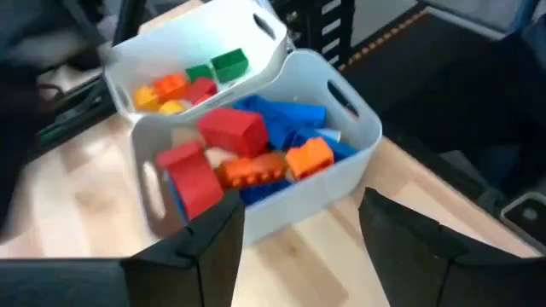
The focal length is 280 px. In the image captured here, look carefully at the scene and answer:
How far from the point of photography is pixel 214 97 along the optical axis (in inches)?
11.26

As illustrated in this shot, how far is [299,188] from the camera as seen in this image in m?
0.211

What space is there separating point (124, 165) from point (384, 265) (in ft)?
1.087

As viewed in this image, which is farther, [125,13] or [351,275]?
[125,13]

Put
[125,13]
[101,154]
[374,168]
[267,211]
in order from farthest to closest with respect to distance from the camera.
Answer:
[101,154], [125,13], [374,168], [267,211]

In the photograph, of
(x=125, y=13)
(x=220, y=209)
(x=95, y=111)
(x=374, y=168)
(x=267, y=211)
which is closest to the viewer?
(x=220, y=209)

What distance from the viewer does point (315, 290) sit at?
233 millimetres

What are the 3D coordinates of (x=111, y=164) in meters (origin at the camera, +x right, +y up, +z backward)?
(-0.202, -0.010, -0.337)

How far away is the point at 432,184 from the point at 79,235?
0.367 m

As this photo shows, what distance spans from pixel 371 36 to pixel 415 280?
5.676 feet

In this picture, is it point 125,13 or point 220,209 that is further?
point 125,13

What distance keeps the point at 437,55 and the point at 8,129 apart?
5.491 feet

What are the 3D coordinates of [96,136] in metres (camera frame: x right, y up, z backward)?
(-0.240, 0.027, -0.367)

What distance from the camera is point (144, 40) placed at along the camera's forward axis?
32.0 cm

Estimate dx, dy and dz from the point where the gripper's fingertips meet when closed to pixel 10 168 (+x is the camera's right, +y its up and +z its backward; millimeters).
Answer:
(-140, 13, -24)

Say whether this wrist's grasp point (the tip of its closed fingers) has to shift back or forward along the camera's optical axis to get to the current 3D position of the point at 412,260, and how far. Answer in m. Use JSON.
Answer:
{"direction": "back", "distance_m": 0.039}

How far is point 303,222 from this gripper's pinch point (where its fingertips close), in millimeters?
164

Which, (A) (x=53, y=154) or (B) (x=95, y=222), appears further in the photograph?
(A) (x=53, y=154)

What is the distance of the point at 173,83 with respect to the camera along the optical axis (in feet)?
1.149

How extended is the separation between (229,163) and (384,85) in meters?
1.291

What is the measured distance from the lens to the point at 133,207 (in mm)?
301

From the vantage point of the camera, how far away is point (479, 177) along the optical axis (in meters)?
0.266

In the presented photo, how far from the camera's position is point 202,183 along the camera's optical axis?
196 millimetres

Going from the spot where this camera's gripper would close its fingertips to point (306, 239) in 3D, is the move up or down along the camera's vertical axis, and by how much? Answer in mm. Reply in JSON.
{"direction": "down", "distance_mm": 58}

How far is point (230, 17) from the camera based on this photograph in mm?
354

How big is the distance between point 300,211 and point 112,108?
0.308 m

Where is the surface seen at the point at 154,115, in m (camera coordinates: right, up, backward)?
(-0.111, 0.037, -0.254)
